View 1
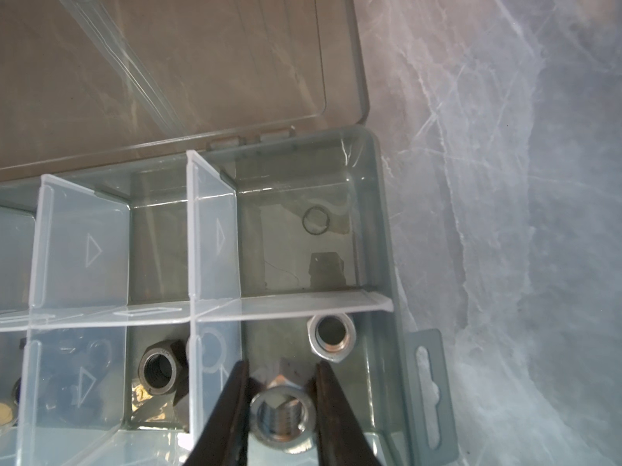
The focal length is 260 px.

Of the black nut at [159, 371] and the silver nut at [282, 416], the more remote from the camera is the black nut.
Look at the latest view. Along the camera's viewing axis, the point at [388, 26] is 166 mm out.
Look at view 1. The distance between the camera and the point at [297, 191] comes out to 154 mm.
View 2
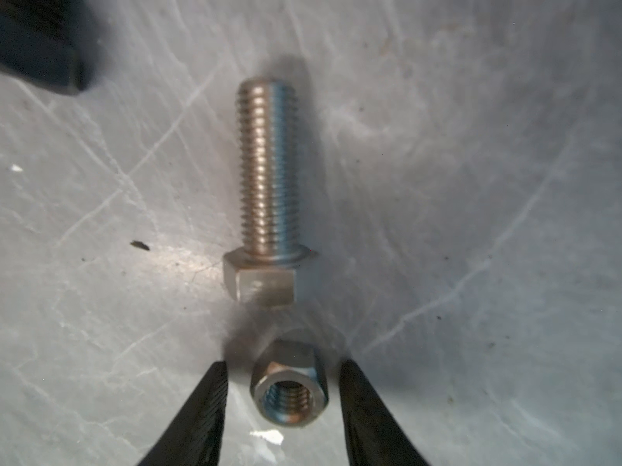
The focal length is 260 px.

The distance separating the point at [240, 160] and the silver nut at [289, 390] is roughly 76 mm.
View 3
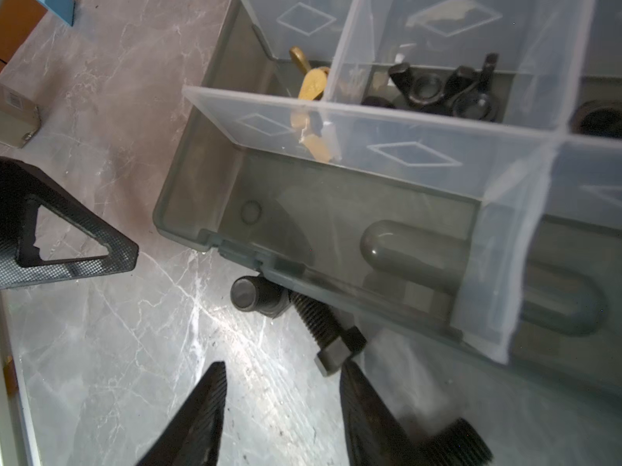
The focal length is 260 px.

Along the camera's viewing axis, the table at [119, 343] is 179 mm out.
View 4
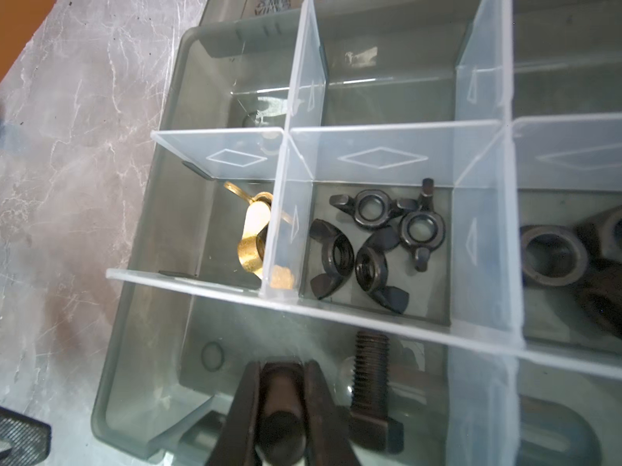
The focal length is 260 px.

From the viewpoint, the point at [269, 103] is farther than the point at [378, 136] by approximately 75 mm.
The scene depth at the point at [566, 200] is 131 mm.
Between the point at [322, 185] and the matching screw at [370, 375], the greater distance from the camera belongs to the point at [322, 185].
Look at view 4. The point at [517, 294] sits 78 mm from the camera.
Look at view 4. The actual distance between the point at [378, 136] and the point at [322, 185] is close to 59 mm.
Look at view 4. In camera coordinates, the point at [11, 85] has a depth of 258 mm.
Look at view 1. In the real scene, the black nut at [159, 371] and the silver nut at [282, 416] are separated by 92 mm, point to point.
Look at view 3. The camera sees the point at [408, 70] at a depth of 138 mm.
